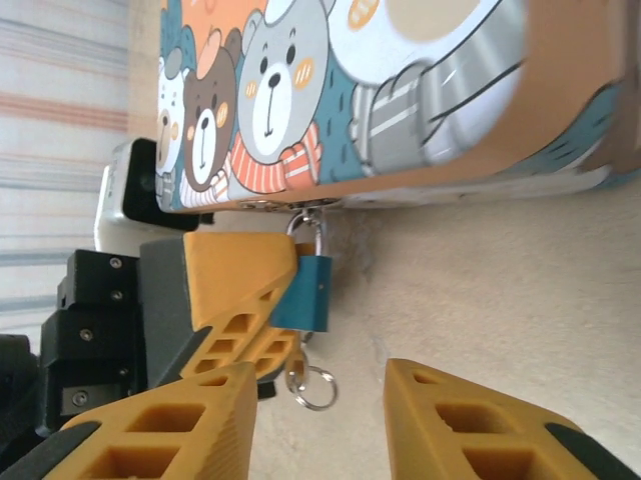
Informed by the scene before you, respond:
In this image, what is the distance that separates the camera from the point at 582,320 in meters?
0.11

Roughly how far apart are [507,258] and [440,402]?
70mm

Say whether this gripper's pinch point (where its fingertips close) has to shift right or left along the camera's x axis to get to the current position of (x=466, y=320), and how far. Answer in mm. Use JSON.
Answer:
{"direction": "right", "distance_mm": 50}

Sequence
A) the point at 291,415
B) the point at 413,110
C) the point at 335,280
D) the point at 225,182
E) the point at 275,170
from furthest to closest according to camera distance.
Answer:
the point at 291,415, the point at 335,280, the point at 225,182, the point at 275,170, the point at 413,110

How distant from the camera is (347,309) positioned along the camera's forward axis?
0.625 feet

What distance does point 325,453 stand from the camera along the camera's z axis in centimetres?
20.8

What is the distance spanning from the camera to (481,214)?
0.435ft

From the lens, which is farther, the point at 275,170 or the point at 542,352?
the point at 542,352

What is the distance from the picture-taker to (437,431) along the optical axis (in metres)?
0.06

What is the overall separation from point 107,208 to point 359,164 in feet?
0.48

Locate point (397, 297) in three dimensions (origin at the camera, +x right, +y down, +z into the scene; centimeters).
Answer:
(3.1, 2.5, 16.4)

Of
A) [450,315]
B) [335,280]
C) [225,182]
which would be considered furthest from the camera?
[335,280]

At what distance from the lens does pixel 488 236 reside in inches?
5.14

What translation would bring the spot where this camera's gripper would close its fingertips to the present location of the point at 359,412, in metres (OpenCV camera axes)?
(0.016, 0.047, 0.092)

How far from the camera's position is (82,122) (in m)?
0.60

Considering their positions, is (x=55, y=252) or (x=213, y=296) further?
(x=55, y=252)

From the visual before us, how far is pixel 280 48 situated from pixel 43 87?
64.4cm

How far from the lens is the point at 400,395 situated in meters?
0.08

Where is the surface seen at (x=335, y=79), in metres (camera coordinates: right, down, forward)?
(0.002, -0.032, 0.077)

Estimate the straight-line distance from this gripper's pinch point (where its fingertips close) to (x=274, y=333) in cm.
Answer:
4.2

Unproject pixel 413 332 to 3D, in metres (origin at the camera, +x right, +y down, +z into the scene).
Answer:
(0.037, 0.038, 0.157)

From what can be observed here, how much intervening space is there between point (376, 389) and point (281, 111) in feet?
0.44

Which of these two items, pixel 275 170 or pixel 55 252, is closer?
pixel 275 170

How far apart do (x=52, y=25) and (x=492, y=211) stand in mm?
695

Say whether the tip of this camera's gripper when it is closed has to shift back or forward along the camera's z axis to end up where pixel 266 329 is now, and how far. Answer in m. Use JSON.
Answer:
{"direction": "forward", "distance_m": 0.038}

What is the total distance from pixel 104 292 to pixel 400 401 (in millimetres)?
125

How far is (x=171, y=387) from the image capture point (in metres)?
0.08
